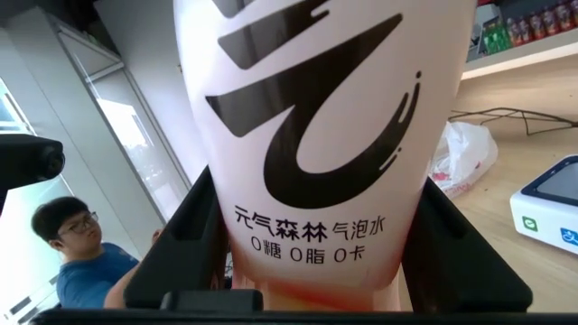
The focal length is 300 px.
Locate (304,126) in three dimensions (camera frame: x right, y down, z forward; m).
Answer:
(0.003, -0.007, 0.061)

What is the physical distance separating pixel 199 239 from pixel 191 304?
2.3 cm

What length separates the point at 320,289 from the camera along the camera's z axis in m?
0.085

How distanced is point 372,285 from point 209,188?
6.0cm

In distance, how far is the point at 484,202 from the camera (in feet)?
1.737

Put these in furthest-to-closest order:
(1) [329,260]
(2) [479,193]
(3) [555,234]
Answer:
(2) [479,193] → (3) [555,234] → (1) [329,260]

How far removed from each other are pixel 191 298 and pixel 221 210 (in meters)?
0.030

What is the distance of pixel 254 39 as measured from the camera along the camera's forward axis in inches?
2.14

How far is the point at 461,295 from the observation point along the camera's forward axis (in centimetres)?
6.5

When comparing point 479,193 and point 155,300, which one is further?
point 479,193

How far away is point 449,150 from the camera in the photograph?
2.229ft

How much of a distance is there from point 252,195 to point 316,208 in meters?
0.016

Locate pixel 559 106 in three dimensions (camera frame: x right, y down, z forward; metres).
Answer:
(0.591, -0.124, 0.634)

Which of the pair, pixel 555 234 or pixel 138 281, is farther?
pixel 555 234

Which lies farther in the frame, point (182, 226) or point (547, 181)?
point (547, 181)

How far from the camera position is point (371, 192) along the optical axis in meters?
0.070

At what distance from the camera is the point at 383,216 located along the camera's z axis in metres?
0.075

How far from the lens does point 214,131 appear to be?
69mm

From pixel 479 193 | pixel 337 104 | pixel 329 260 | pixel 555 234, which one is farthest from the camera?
pixel 479 193

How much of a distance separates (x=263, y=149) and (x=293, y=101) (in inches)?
0.52

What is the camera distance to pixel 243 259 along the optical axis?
89 mm

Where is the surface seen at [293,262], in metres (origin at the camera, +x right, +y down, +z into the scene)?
(0.002, 0.027, 0.080)
